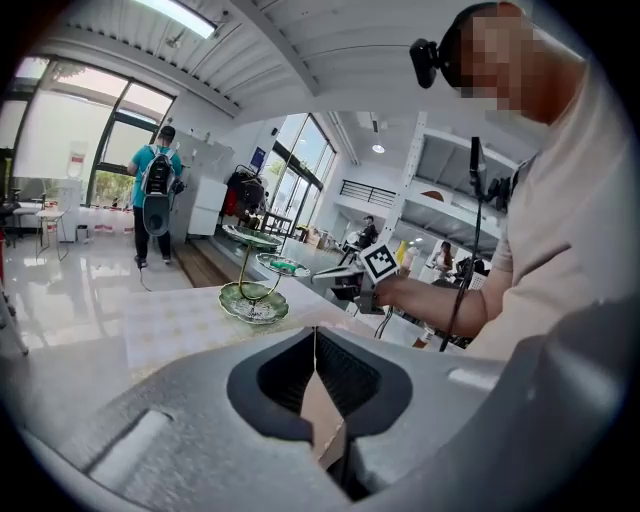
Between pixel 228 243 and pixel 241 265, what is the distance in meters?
0.808

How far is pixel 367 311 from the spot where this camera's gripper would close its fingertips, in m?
0.255

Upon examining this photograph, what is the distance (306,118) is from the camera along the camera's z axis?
4.023 meters

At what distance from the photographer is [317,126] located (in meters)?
4.569

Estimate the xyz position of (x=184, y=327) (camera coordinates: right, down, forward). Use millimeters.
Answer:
(-349, 197, 302)

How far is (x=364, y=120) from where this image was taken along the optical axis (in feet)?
13.500

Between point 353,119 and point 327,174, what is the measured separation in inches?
97.26

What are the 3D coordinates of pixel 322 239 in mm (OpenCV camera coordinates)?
(263, -590, 6308)

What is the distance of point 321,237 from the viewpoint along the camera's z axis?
246.10 inches

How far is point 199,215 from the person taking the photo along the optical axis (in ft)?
7.351

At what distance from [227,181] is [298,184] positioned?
2.848 m

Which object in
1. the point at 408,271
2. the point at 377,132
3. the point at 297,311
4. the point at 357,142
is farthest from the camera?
the point at 357,142

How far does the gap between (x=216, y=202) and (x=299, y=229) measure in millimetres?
3892

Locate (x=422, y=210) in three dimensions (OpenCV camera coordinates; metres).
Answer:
(0.582, -0.236, 0.714)

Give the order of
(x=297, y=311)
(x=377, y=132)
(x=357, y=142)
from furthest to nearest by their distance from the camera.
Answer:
(x=357, y=142), (x=377, y=132), (x=297, y=311)

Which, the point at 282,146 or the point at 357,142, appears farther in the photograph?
the point at 357,142

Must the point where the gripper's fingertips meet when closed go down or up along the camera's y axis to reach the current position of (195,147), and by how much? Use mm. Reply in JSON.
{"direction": "up", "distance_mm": 1749}

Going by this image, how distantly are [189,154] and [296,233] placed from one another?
15.214 ft

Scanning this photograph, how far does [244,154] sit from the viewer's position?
284.8 centimetres

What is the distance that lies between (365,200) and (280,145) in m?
4.347

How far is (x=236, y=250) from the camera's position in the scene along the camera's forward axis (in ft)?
8.002

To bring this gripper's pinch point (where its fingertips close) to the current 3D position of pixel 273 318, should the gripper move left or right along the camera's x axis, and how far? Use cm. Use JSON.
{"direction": "left", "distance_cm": 14.6}

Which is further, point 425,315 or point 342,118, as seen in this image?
point 342,118

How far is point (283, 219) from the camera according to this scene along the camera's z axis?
3708mm

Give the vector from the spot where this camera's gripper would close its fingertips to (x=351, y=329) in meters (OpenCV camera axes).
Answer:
(0.146, 0.278, 0.500)

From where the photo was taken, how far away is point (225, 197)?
2776 millimetres
